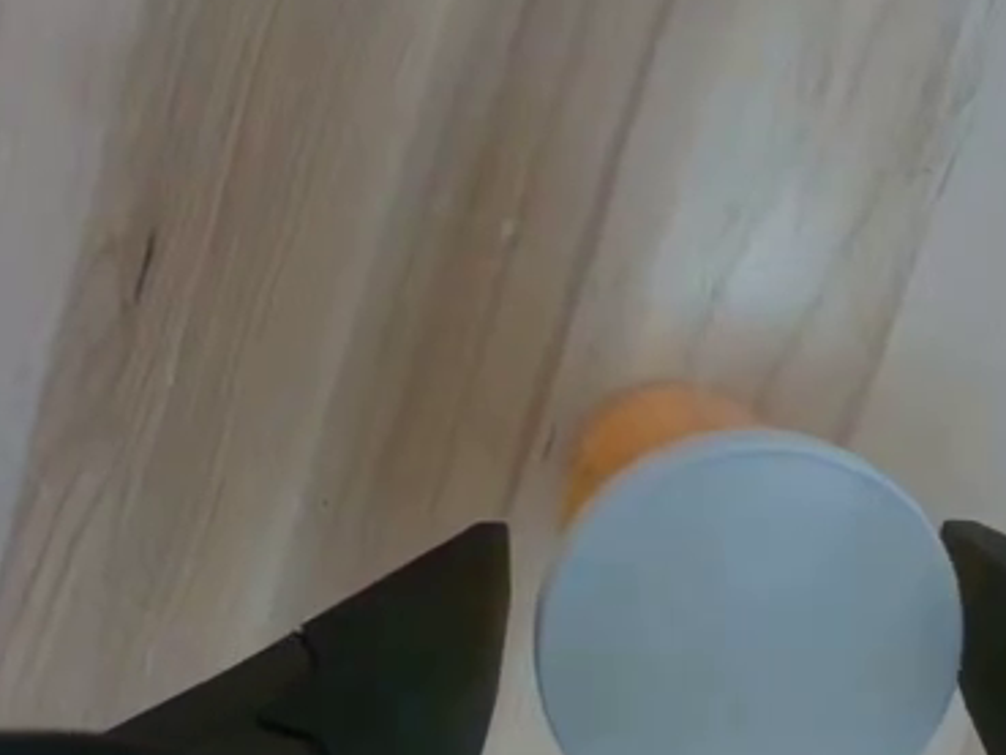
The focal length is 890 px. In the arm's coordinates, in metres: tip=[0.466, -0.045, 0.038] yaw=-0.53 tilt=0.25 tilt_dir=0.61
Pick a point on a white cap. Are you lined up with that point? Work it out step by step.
White cap: at (751, 617)
Where the gripper would land: (723, 553)
Offset right in the picture ≈ -0.001 m
Offset up in the picture ≈ -0.002 m
Picture right, in the arm's axes = (cos(yaw), sin(yaw)) = (cos(-0.53), sin(-0.53)) = (0.863, -0.506)
Picture up, in the arm's axes = (-sin(yaw), cos(yaw)) = (0.506, 0.863)
Move = offset right × picture right + offset up × picture up = -0.001 × (0.863, -0.506) + (-0.002) × (0.506, 0.863) = (-0.002, -0.001) m
Target = tip + move = (0.466, -0.045) + (-0.002, -0.001) = (0.464, -0.046) m
Length of the move = √((-0.002)² + (-0.001)²) = 0.002 m
Lined up (within 0.02 m)? 0.002 < 0.02, so yes
